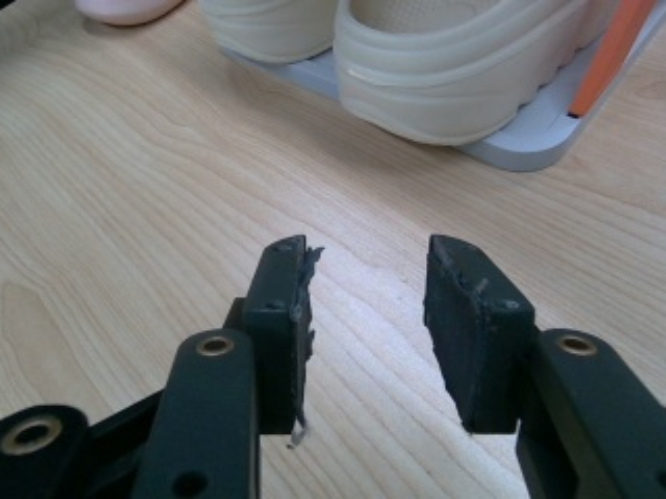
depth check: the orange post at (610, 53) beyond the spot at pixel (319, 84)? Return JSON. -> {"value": false}
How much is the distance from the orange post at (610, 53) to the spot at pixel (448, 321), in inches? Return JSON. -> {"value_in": 6.3}
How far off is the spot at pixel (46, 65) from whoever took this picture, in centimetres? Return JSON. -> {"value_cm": 35.0}
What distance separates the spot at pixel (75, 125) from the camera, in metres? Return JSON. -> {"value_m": 0.297}
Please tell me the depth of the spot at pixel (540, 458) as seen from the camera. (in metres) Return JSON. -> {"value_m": 0.067}
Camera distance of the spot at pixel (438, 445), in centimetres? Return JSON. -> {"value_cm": 15.2}
